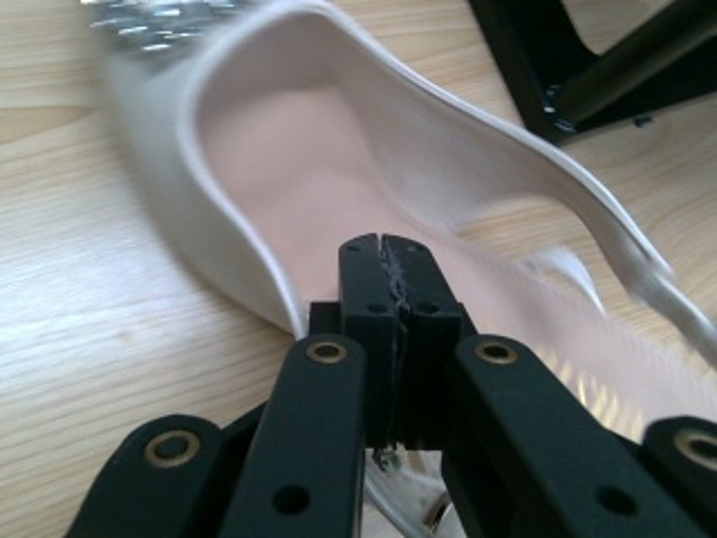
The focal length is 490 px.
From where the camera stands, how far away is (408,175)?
17.8 centimetres

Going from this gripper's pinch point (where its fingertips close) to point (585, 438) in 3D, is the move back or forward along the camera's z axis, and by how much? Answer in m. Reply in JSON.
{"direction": "back", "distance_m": 0.054}

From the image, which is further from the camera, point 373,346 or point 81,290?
point 81,290

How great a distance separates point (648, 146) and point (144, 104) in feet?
0.73

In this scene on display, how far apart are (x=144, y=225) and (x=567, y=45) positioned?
0.618ft

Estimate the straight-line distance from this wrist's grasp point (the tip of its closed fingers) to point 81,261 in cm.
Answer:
8.6

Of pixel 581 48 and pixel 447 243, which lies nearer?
pixel 447 243

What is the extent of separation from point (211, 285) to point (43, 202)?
0.174ft

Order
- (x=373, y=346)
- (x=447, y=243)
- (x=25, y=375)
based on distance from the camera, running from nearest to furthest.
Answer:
1. (x=373, y=346)
2. (x=25, y=375)
3. (x=447, y=243)

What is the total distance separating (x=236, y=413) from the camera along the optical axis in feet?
0.46

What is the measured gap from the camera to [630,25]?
25.2 cm

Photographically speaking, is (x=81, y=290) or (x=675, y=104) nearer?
(x=81, y=290)

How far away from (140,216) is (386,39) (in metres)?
0.12

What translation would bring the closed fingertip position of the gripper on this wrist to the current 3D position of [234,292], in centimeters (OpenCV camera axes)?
(-4.1, 0.5, 3.2)

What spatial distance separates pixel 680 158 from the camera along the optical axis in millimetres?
243

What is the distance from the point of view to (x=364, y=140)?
0.582ft

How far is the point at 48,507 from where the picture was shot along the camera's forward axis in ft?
0.39

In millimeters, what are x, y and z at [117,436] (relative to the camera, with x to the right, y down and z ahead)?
(-66, 46, 129)

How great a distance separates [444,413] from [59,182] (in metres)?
0.13

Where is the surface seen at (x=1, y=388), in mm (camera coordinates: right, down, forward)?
(-93, 31, 121)

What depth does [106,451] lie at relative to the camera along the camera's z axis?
0.13 metres

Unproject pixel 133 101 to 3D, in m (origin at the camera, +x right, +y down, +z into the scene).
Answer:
(-0.066, -0.049, 0.138)

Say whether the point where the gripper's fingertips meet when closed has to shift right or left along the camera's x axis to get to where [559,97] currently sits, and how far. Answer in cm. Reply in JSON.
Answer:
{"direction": "right", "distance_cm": 7.6}

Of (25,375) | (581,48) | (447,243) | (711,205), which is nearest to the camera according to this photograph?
(25,375)

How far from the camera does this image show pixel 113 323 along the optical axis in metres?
0.13

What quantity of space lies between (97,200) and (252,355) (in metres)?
0.07

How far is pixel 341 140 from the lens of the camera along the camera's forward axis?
0.17 meters
